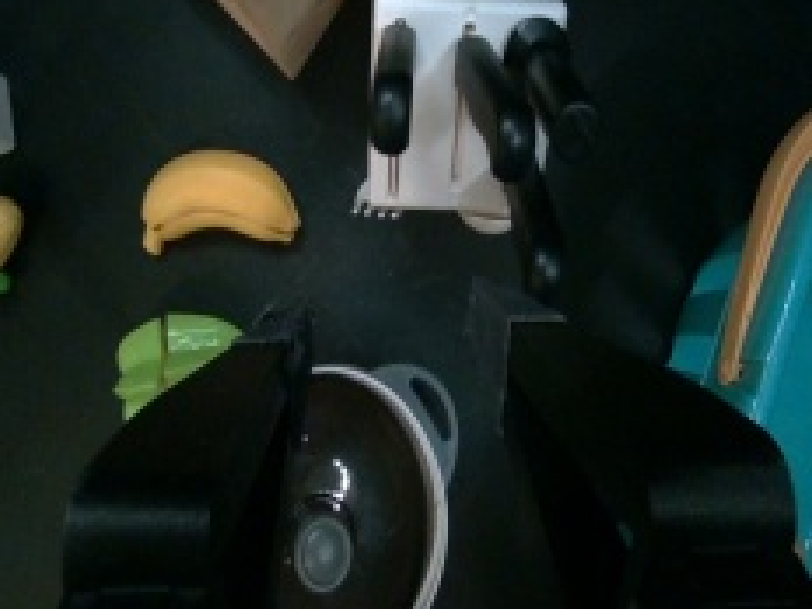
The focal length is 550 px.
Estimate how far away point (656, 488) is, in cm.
7.1
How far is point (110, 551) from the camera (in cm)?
7.1
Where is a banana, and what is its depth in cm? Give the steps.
Location: (239, 194)
Endpoints: (144, 206), (287, 190)
Span in the image = √((287 - 144)² + (206 - 190)²) = 144 px
Physical span ≈ 8.0 cm
Distance from the camera = focal length · physical span / span in the image = 550 · 8.0 / 144 = 30.6 cm
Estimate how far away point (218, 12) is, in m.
0.329
